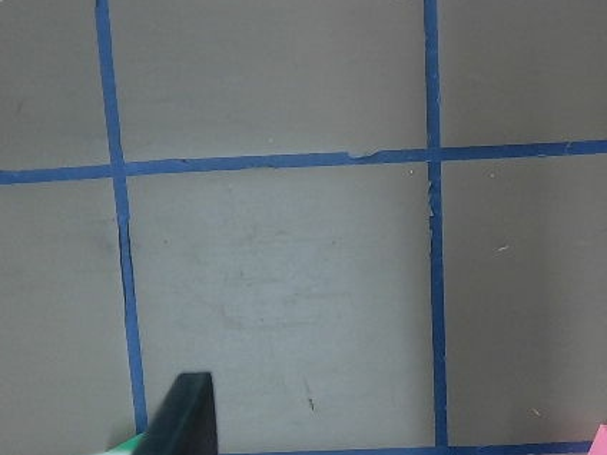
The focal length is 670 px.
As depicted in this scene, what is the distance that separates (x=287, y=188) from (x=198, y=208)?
0.070 m

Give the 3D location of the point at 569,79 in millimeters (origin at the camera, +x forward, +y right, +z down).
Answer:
(473, 194, -108)

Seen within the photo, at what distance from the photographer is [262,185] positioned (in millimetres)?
511

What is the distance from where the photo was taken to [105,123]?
517 millimetres

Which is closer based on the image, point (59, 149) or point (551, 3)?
point (551, 3)

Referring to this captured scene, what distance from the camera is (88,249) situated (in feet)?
1.750

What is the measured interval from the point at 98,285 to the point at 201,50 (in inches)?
7.77

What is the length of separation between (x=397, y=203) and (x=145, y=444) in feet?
1.313

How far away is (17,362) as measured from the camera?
55.4cm

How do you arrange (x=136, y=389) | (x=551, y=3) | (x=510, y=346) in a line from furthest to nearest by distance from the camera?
(x=136, y=389), (x=510, y=346), (x=551, y=3)

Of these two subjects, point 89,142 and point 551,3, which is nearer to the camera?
point 551,3

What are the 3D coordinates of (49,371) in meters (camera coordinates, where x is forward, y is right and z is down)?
(0.552, -0.200, 0.114)

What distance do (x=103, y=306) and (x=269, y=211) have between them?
152 millimetres

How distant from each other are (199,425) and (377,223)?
382mm

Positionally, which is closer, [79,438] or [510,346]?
[510,346]

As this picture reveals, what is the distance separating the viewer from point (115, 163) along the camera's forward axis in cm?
52.1

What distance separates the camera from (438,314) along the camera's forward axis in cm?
51.0

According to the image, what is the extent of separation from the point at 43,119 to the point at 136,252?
0.121m

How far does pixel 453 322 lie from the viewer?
20.08 inches

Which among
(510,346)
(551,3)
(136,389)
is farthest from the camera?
(136,389)

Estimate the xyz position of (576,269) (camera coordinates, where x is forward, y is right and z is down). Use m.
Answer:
(0.493, 0.207, 0.032)

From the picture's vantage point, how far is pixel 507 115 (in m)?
0.482

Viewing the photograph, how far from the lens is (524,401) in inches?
20.19
